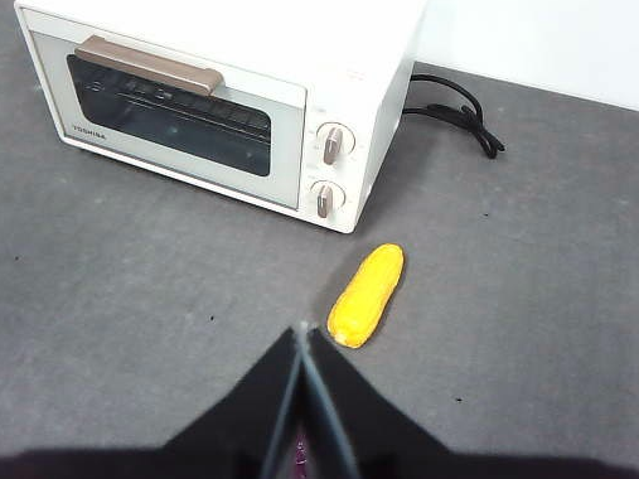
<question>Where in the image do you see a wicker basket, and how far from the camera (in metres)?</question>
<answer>not in the image</answer>
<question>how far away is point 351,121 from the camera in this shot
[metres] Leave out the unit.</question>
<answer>0.499</answer>
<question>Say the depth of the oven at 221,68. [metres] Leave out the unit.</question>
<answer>0.502</answer>
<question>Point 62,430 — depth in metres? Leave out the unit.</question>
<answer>0.478</answer>
